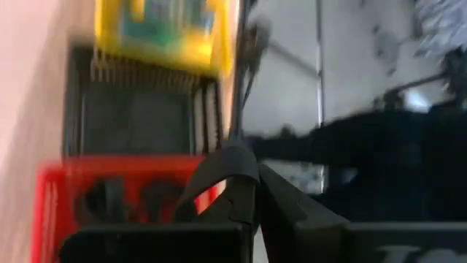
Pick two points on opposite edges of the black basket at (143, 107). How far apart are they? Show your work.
Real size ≈ 15.6 cm
Edges: (65, 101), (219, 101)
Size in pixels = 219 - 65 = 154 px
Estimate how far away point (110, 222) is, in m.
0.206
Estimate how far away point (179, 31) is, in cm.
23.1
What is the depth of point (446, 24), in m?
2.491
